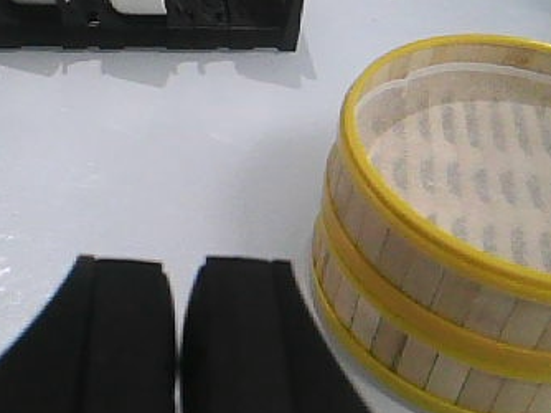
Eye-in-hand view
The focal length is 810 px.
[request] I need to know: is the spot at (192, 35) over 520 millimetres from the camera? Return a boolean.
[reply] true
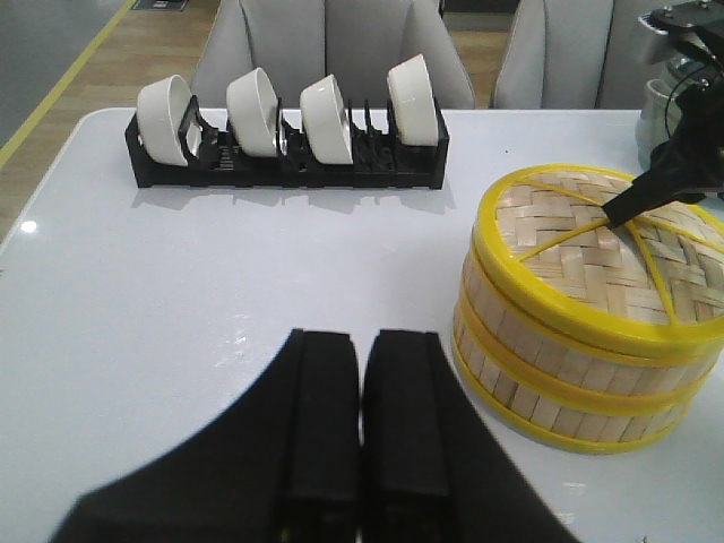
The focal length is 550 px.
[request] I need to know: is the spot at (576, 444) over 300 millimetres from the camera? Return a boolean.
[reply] true
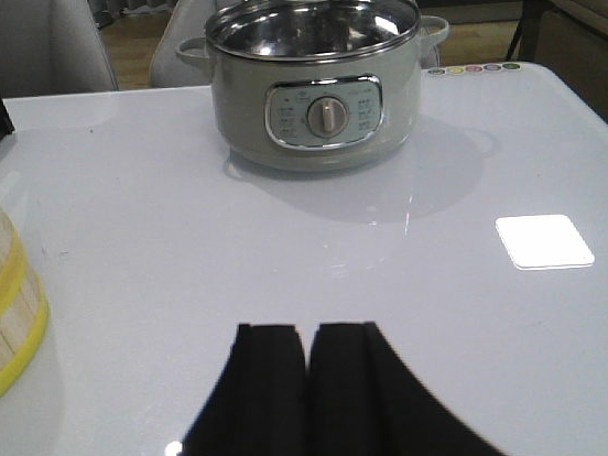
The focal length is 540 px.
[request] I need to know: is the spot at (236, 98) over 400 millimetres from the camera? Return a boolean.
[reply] true
